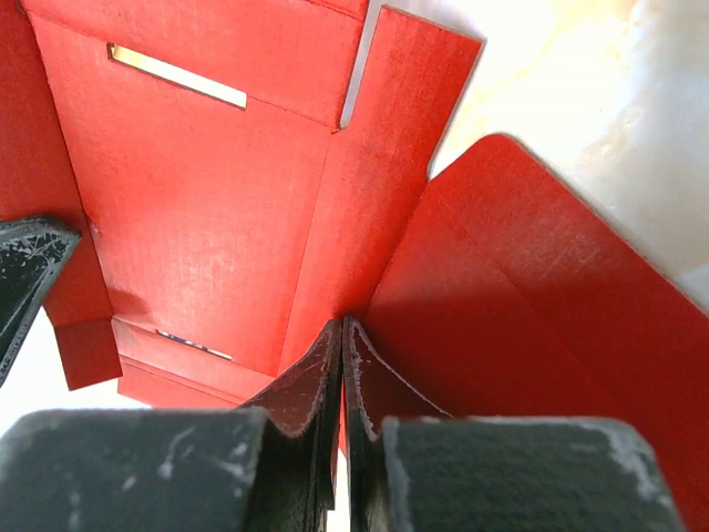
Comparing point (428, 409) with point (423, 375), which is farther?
point (423, 375)

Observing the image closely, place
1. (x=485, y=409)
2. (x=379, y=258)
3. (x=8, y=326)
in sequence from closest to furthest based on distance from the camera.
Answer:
(x=485, y=409) < (x=379, y=258) < (x=8, y=326)

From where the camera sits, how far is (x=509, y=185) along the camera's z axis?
0.084m

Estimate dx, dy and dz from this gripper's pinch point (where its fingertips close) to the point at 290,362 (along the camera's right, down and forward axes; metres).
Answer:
(-0.022, 0.018, 0.027)

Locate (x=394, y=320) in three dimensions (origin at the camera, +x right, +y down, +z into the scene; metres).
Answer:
(0.012, 0.015, 0.127)

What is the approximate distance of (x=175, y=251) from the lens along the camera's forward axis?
146 millimetres

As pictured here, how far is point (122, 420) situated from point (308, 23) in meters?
0.081

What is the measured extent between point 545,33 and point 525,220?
3.2cm

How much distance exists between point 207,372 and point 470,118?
15.8 cm

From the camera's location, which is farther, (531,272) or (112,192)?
(112,192)

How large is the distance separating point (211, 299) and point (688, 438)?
0.141 m

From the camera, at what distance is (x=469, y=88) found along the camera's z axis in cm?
8.7

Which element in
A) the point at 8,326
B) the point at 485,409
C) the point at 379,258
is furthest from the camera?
the point at 8,326

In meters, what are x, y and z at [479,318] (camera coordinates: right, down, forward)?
(0.028, 0.011, 0.097)

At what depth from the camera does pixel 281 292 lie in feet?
0.485

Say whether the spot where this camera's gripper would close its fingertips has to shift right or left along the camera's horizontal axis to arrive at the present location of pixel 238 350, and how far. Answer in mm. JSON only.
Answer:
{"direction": "left", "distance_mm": 44}

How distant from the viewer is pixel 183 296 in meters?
0.162

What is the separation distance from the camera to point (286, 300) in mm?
151

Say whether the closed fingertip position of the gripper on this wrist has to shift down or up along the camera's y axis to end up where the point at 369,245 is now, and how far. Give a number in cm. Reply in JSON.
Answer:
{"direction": "up", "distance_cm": 2.7}

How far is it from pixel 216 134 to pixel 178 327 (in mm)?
95

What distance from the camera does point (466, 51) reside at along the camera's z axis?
83mm

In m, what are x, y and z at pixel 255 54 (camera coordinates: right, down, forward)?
(-0.022, -0.047, 0.094)

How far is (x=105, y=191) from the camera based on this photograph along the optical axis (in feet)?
0.442

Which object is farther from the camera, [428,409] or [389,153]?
[389,153]

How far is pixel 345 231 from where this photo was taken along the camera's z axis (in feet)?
0.398

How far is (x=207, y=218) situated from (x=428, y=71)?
7.9 cm

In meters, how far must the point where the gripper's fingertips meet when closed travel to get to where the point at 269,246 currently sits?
0.038
